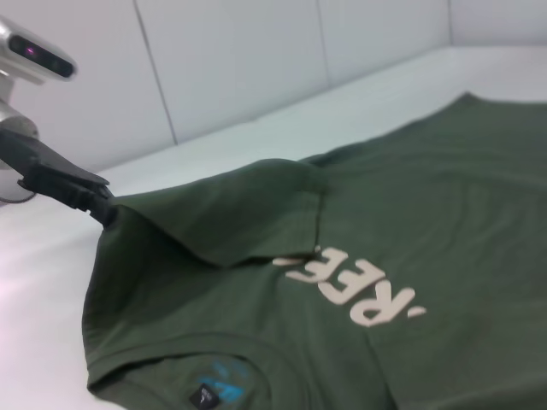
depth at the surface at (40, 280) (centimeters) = 57
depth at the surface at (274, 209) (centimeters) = 57
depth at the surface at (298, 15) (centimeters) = 103
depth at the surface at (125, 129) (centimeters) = 90
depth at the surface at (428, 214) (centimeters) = 52
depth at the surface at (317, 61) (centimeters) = 108
